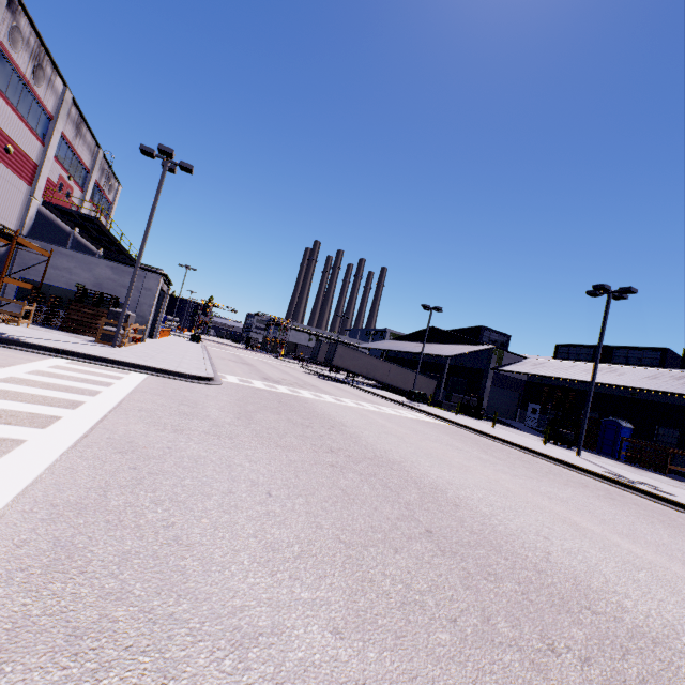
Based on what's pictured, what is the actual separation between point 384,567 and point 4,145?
26.5m

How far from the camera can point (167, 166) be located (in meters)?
17.3

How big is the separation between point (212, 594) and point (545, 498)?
9069 mm

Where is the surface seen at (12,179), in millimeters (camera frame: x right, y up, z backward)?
(-18694, 9241, -19391)

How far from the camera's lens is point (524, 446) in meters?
17.7

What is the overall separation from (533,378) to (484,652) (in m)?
42.8

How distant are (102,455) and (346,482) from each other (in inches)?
157

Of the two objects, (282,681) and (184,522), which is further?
(184,522)

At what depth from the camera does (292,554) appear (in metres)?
3.71

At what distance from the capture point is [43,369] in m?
9.52

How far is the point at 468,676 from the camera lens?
2.67 meters

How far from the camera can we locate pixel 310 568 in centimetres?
354

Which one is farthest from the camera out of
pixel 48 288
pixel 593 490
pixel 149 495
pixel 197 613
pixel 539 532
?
pixel 48 288

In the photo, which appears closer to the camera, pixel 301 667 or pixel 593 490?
pixel 301 667

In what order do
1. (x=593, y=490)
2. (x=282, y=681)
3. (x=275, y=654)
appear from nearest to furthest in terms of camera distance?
(x=282, y=681) < (x=275, y=654) < (x=593, y=490)

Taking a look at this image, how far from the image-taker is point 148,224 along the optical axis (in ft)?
55.9

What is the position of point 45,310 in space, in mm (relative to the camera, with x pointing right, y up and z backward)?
(-18888, 2008, -21781)

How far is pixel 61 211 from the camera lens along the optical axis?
24859mm

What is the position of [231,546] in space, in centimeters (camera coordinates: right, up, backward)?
(-116, -214, -359)

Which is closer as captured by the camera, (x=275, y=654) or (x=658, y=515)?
(x=275, y=654)

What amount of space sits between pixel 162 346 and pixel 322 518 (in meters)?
24.4

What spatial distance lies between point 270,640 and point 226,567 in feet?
2.91

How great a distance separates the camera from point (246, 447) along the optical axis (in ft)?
23.0
